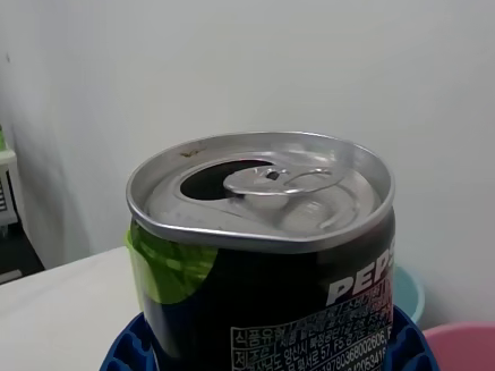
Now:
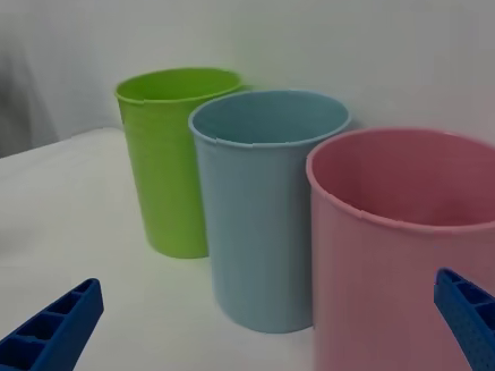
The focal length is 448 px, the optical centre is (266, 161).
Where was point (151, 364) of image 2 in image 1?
out of view
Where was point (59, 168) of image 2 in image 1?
[74, 294]
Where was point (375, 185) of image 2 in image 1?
out of view
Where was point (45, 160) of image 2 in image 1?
[61, 283]
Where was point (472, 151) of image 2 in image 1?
out of view
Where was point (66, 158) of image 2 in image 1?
[84, 280]
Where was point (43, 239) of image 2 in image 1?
out of view
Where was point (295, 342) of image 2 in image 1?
out of view
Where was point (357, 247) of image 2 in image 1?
out of view
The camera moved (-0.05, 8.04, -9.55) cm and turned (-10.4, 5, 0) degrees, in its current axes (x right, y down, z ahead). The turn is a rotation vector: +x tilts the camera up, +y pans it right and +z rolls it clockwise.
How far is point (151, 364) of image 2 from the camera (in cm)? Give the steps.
In image 1: out of view, so can't triangulate
Depth ≈ 44.4 cm
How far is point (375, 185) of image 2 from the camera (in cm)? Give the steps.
In image 1: out of view, so can't triangulate
Depth ≈ 41.1 cm
